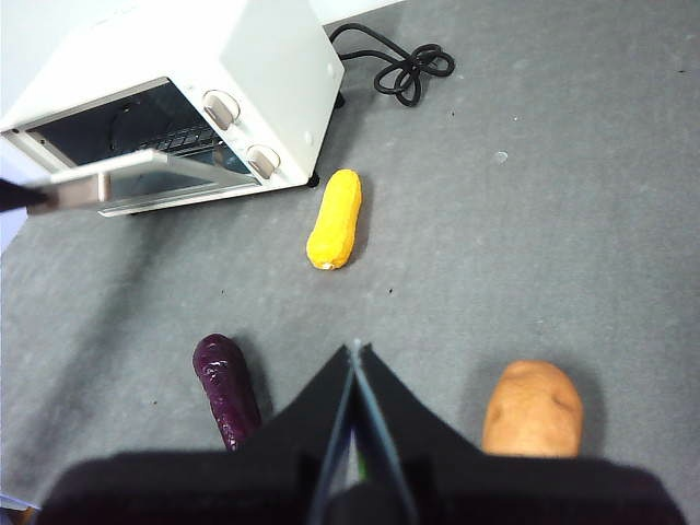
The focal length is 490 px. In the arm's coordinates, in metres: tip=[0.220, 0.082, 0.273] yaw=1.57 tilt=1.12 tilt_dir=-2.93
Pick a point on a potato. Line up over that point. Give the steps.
Potato: pixel (533, 408)
Going straight down, the gripper lands: below the image
Error right in the image ≈ 0.033 m
Error up in the image ≈ 0.061 m
Image right, in the arm's axes = (cos(yaw), sin(yaw)) = (cos(1.57), sin(1.57)) = (0.001, 1.000)
Image up, in the arm's axes = (-sin(yaw), cos(yaw)) = (-1.000, 0.001)
Move = error right * image right + error up * image up = 0.033 * (0.001, 1.000) + 0.061 * (-1.000, 0.001) = (-0.061, 0.033) m
Target = tip + move = (0.220, 0.082) + (-0.061, 0.033) = (0.159, 0.115) m
Distance to move = sqrt((-0.061)^2 + 0.033^2) = 0.069 m
Lined up before moving (within 0.02 m)? 0.069 >= 0.02, so no
